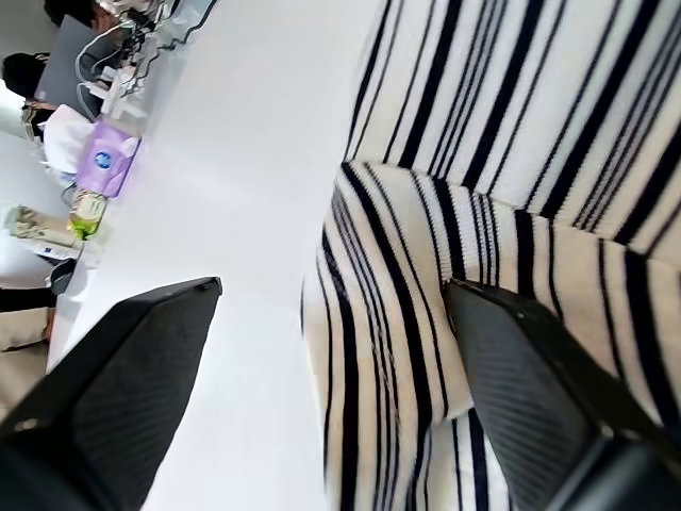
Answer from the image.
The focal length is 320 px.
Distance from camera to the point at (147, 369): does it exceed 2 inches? yes
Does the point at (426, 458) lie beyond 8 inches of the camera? no
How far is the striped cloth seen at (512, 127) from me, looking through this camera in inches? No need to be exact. 4 inches, roughly.
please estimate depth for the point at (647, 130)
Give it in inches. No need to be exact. It's roughly 3 inches from the lens.
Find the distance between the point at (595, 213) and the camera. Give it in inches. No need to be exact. The camera is 3 inches from the point at (595, 213).
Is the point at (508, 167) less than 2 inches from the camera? no
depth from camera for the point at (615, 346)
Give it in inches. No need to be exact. Approximately 3 inches.
